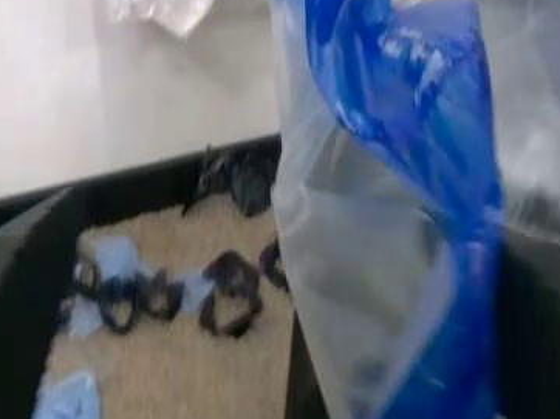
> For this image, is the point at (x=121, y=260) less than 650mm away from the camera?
yes
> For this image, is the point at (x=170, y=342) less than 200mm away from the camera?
no
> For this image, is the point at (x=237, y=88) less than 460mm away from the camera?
no
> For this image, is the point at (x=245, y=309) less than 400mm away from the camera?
no
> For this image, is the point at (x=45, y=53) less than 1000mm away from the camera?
yes
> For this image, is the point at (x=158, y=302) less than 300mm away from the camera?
no
